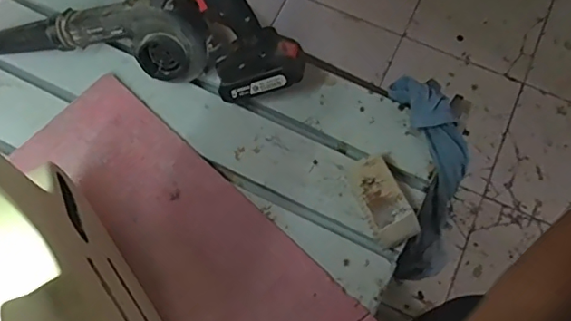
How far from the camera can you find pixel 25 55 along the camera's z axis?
749 millimetres

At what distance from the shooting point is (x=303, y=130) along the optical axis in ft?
2.395

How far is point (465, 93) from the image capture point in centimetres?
162.0

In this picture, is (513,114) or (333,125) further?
(513,114)

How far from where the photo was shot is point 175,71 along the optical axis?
707 mm

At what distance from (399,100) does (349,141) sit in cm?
9.4

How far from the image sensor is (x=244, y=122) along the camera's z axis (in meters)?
0.725

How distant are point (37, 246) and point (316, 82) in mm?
489

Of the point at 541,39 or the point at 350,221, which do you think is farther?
the point at 541,39

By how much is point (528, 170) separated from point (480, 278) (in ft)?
1.130

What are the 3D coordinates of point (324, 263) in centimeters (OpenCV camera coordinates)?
(4.9, 13.0, 66.9)

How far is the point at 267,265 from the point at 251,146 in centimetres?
16.4

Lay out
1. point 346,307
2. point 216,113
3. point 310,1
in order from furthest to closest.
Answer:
point 310,1, point 216,113, point 346,307

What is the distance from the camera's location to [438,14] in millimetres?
1685

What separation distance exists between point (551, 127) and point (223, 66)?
1.214 m

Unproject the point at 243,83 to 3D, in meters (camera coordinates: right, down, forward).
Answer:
(-0.054, -0.100, 0.685)

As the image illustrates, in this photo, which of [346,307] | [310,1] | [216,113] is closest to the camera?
[346,307]

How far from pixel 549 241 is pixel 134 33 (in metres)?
0.535

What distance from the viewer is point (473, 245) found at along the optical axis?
4.767 feet

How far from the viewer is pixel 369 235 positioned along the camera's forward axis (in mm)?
687

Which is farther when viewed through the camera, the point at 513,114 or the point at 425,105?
the point at 513,114

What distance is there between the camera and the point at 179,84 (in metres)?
0.723

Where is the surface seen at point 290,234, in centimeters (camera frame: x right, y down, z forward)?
(0.7, 9.5, 68.0)
